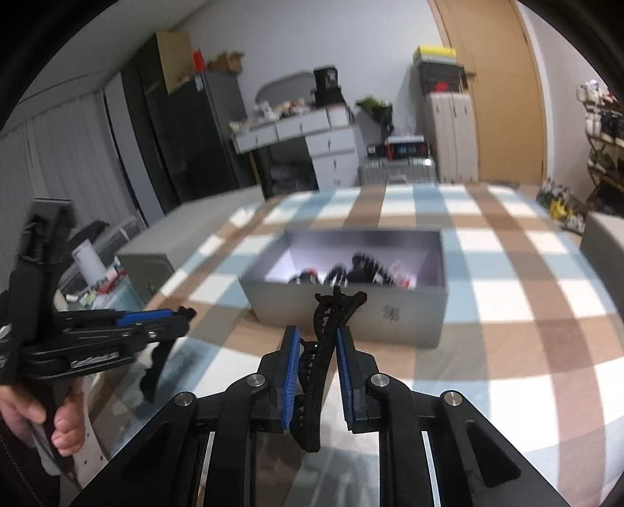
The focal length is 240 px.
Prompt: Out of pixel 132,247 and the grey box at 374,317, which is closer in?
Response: The grey box at 374,317 is closer to the camera.

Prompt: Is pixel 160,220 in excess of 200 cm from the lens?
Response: No.

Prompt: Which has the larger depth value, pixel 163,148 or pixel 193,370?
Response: The more distant is pixel 163,148.

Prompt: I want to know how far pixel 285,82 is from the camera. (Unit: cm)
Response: Roughly 159.3 cm.

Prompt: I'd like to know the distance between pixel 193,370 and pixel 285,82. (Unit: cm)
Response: Roughly 221.6 cm in a straight line.

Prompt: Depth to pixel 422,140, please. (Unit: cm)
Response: I'd estimate 112.2 cm.

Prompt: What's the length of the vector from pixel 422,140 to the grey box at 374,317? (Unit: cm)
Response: It comes to 133.1 cm.

